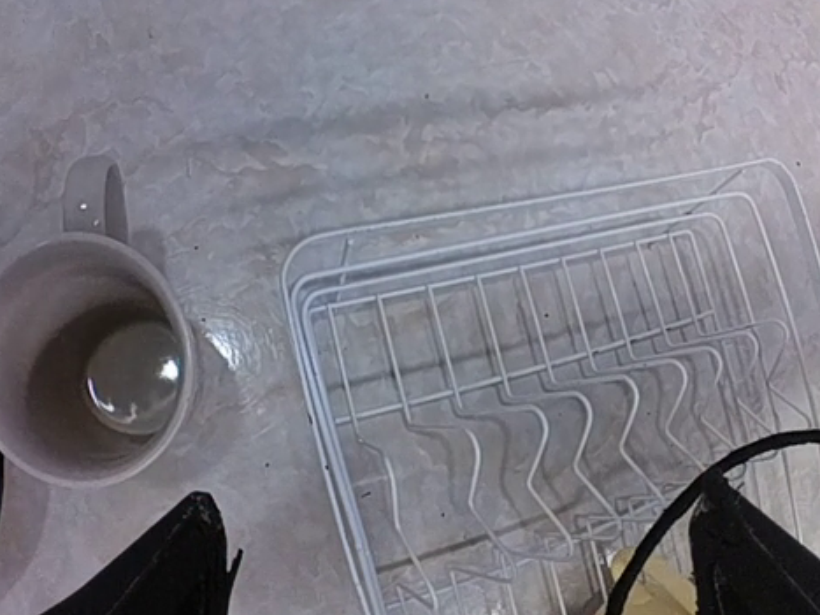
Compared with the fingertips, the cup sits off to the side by 8 inches to the left.
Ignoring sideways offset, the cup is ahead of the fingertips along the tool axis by 6 inches.
